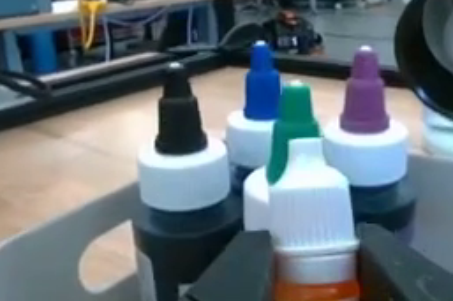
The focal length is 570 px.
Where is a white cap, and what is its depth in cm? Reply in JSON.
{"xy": [311, 198], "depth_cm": 10.0}
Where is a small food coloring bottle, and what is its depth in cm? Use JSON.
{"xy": [251, 120], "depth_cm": 19.7}
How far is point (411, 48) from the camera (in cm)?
37.5
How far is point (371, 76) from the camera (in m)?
0.17
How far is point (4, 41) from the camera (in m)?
2.36
